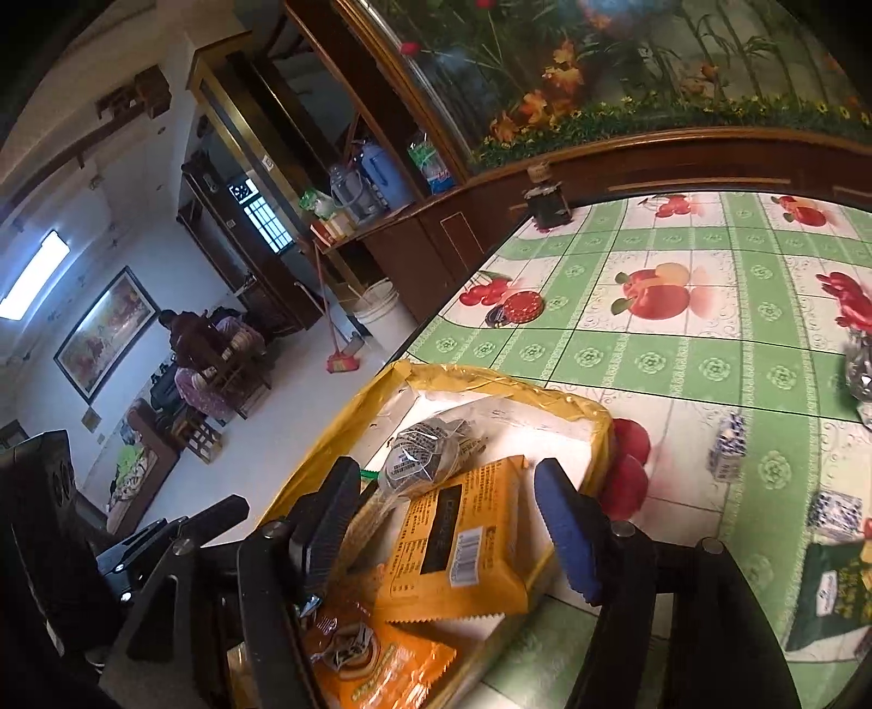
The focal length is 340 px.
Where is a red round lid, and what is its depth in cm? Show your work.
Position in the image: (525, 306)
Opposite edges: (503, 312), (543, 301)
Apparent size = √((543 - 503)² + (312 - 301)²) = 41 px
Actual size ≈ 4.0 cm
Depth = focal length × actual size / apparent size = 340 × 4.0 / 41 = 33.2 cm
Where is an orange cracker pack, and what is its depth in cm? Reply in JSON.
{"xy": [452, 557], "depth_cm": 13.7}
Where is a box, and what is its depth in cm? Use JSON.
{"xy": [519, 417], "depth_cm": 21.2}
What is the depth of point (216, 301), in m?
3.916
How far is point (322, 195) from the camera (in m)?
1.625
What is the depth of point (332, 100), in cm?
149.2
